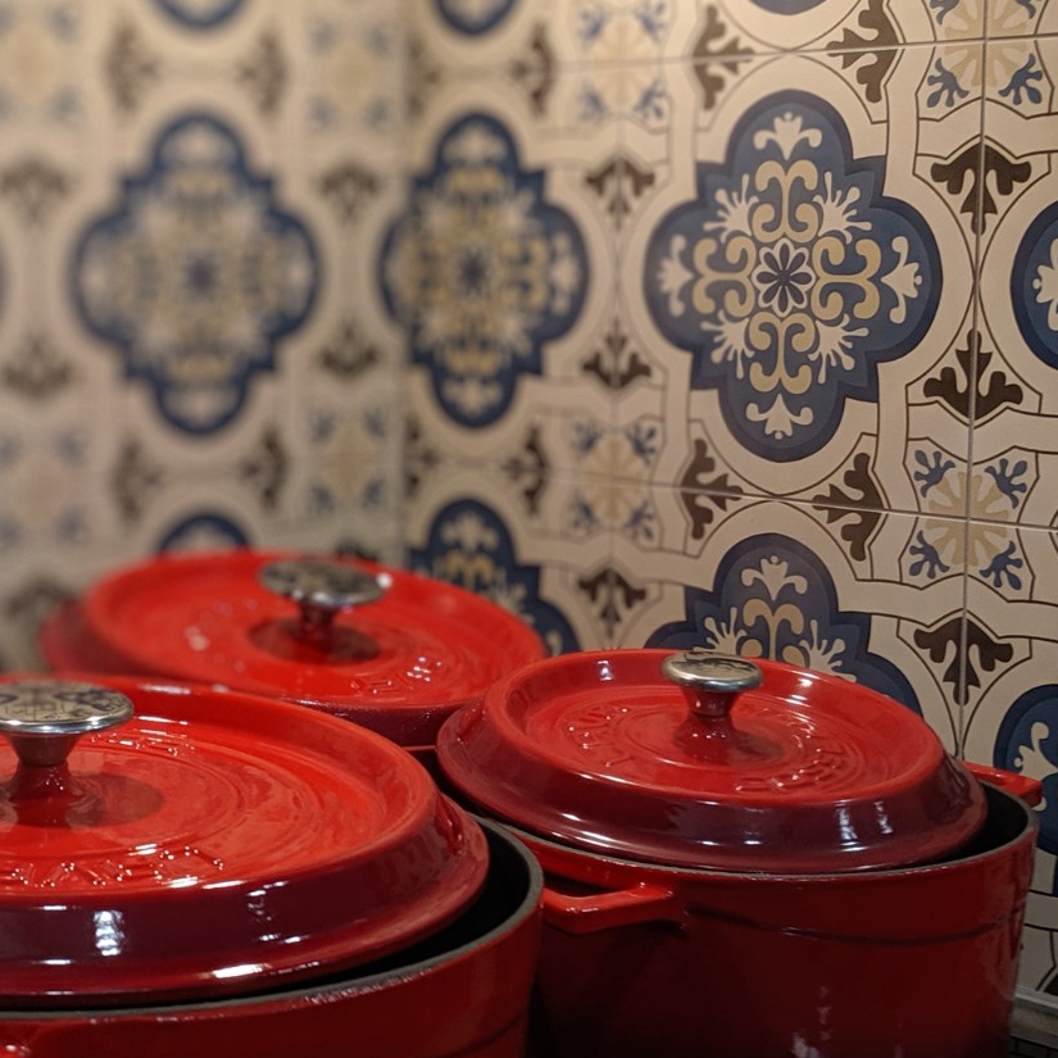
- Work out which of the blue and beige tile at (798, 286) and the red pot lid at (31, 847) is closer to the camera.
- The red pot lid
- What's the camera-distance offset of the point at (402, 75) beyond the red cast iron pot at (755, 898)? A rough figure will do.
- 20 inches
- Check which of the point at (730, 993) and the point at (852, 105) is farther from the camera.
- The point at (852, 105)
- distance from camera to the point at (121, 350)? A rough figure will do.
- 51 inches
